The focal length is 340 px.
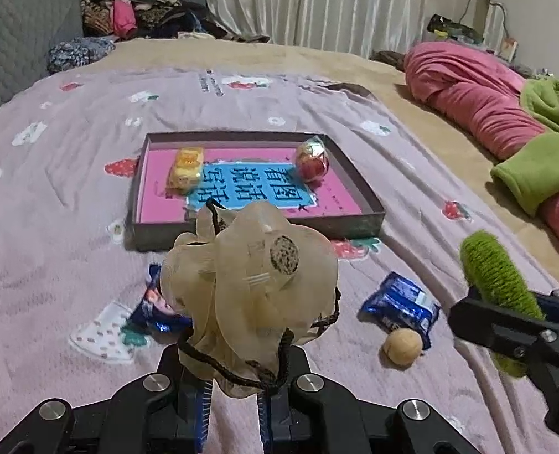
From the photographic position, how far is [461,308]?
13.4 cm

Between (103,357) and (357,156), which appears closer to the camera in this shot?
(103,357)

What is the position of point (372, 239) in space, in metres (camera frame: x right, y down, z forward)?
(0.119, 0.016, 0.426)

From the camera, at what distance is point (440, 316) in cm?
32.2

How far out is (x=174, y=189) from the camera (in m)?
0.44

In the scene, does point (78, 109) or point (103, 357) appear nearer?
point (103, 357)

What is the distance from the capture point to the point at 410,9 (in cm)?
256.7

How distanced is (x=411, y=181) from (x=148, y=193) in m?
0.42

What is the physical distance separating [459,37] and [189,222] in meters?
3.34

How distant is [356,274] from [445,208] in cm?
23.5

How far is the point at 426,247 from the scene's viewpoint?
40.8cm

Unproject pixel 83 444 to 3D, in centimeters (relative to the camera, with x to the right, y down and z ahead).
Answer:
(-4.3, 5.0, 5.6)

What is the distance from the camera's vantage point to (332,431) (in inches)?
2.54

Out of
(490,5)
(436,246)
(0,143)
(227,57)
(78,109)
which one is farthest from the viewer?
(490,5)

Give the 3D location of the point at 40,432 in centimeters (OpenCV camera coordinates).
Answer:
(-5.0, 4.6, 5.1)

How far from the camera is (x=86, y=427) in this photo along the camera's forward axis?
0.06m

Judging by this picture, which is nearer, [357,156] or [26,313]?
[26,313]

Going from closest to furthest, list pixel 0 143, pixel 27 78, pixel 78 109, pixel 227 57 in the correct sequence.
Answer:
pixel 0 143, pixel 78 109, pixel 27 78, pixel 227 57

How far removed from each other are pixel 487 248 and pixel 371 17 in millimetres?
3130

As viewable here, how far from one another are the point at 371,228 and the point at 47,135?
0.57 metres

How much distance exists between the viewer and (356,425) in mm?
66

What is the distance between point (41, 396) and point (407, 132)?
0.79 m

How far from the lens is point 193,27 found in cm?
173.9
